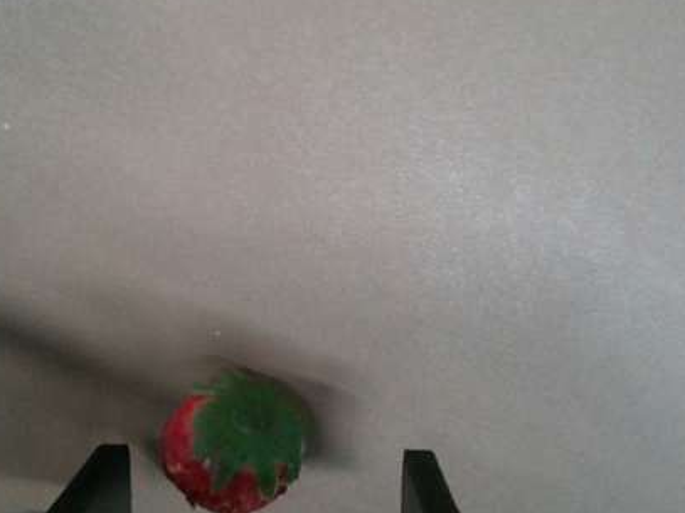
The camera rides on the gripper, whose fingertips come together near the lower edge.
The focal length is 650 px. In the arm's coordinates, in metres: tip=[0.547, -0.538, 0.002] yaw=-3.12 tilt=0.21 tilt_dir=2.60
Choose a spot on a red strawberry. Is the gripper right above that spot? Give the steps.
Red strawberry: pixel (231, 444)
Going straight down, the gripper lands at: (262, 488)
Offset right in the picture ≈ -0.008 m
Offset up in the picture ≈ 0.025 m
Picture right, in the arm's axes = (cos(yaw), sin(yaw)) = (cos(-3.12), sin(-3.12)) = (-1.000, -0.022)
Picture up, in the arm's axes = (-sin(yaw), cos(yaw)) = (0.022, -1.000)
Move = offset right × picture right + offset up × picture up = -0.008 × (-1.000, -0.022) + 0.025 × (0.022, -1.000) = (0.009, -0.025) m
Target = tip + move = (0.547, -0.538) + (0.009, -0.025) = (0.556, -0.563) m
Length of the move = √(0.009² + (-0.025)²) = 0.027 m
Lined up (within 0.02 m)? 0.027 ≥ 0.02, so no
